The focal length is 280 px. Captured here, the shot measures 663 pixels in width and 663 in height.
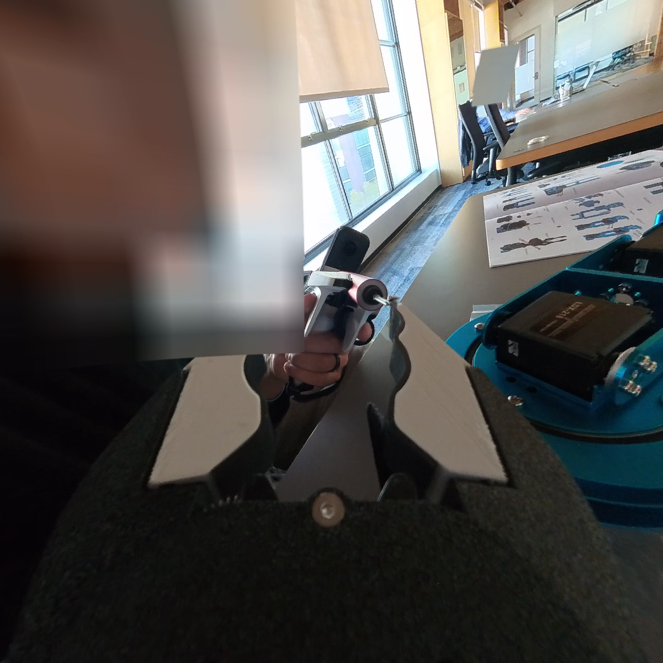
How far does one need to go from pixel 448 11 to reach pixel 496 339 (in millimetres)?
5502

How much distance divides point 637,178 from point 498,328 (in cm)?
55.4

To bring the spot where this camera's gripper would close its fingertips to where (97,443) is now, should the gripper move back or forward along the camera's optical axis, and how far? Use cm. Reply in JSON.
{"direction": "forward", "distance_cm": 12.1}

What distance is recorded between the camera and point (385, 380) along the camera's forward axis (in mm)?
282

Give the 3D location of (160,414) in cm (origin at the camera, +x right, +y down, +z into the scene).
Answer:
(-4.6, 2.2, 7.5)

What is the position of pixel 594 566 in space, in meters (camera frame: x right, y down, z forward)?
(0.045, 0.040, 0.047)

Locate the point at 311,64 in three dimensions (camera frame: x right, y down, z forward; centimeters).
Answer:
(-15.3, -205.8, 214.6)

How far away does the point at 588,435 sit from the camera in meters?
0.11

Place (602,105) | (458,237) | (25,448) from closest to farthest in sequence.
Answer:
(25,448)
(458,237)
(602,105)

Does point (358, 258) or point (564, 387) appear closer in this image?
point (564, 387)

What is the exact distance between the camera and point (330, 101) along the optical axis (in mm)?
2745

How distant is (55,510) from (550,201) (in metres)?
0.76

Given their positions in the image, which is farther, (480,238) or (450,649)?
(480,238)

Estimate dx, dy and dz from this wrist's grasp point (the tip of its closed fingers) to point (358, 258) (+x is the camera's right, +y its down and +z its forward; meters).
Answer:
(0.034, -0.075, 0.192)

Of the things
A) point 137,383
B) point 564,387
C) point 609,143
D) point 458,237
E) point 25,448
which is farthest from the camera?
point 609,143

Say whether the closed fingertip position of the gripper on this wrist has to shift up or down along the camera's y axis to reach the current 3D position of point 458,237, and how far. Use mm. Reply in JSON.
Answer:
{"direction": "up", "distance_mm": 164}

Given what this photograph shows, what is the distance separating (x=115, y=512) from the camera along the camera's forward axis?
55 mm

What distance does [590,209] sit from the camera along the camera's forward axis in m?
0.42

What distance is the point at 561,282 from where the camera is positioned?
0.16m

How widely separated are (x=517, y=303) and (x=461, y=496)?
4.88 inches

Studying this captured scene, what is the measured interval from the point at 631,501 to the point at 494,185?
173.57 inches

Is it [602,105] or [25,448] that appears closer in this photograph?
[25,448]

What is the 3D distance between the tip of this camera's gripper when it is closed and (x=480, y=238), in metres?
0.45

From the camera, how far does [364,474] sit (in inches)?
8.12

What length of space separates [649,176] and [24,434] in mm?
831

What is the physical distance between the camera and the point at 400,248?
2853 mm

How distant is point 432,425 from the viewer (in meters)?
0.07
